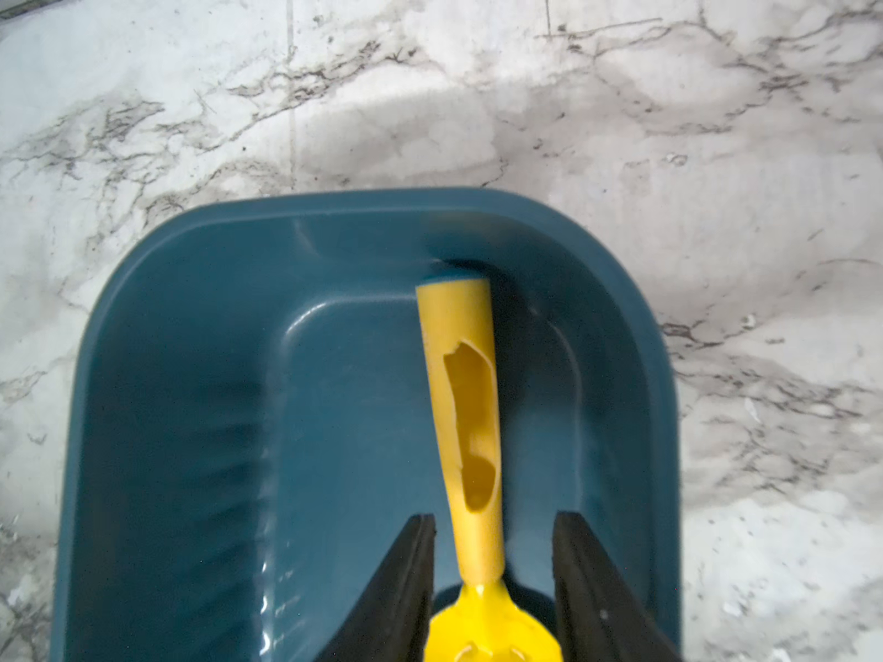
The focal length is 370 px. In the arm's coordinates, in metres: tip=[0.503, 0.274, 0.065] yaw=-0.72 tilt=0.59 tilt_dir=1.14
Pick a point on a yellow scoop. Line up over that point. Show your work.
Yellow scoop: at (483, 628)
Going straight down, the gripper lands at: (505, 496)
Gap right in the picture ≈ -0.010 m
Gap up in the picture ≈ -0.048 m
Picture right, in the arm's axes = (cos(yaw), sin(yaw)) = (cos(-0.72), sin(-0.72)) = (0.752, -0.659)
Picture up, in the arm's axes = (-sin(yaw), cos(yaw)) = (0.659, 0.752)
Move = gap right × picture right + gap up × picture up = -0.010 × (0.752, -0.659) + (-0.048) × (0.659, 0.752) = (-0.039, -0.030) m
New position = tip + move = (0.503, 0.274) + (-0.039, -0.030) = (0.464, 0.244) m
Distance to move = √((-0.039)² + (-0.030)²) = 0.049 m
Lined up before moving (within 0.02 m)? 0.049 ≥ 0.02, so no
